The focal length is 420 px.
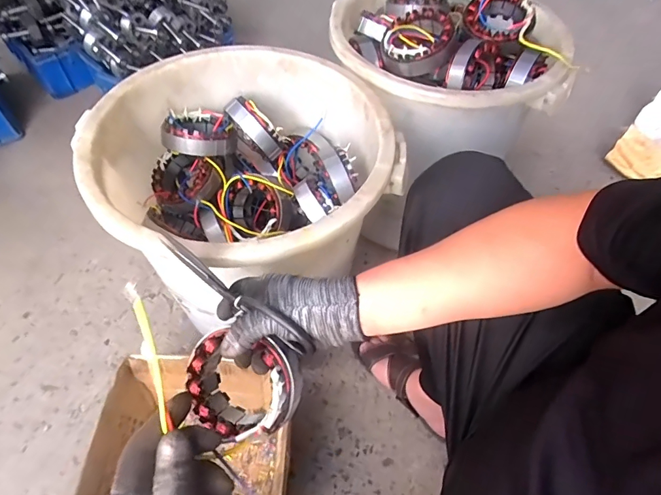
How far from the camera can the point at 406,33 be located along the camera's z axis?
69.3 cm

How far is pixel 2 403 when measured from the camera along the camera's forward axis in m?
0.81

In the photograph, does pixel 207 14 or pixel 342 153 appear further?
pixel 207 14

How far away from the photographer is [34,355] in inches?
34.32

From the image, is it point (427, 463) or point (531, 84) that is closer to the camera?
point (531, 84)

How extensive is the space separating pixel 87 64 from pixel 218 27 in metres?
0.43

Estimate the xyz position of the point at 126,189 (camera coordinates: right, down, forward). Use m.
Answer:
(-0.304, -0.087, 0.628)

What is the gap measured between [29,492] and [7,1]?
131.8 cm

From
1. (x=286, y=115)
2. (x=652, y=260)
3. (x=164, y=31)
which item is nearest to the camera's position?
(x=652, y=260)

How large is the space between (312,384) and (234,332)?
509 mm

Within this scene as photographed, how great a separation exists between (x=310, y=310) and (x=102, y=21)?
1.08m

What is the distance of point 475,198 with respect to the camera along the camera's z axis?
0.53 m

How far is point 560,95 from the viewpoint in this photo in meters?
0.67

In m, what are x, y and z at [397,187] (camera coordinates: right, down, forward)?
(0.089, -0.080, 0.569)

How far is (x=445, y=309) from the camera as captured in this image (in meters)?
0.41

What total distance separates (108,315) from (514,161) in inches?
44.22

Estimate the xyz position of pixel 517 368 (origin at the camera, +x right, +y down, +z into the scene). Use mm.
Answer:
(205, 133, 462)

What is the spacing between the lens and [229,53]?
0.68 meters

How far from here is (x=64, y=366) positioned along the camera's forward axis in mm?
866

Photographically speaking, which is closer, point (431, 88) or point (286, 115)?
point (431, 88)

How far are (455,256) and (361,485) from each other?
54.3 cm

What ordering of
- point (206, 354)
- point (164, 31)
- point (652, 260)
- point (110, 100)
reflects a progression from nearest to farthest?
point (652, 260) → point (206, 354) → point (110, 100) → point (164, 31)

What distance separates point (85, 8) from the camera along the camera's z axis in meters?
1.04
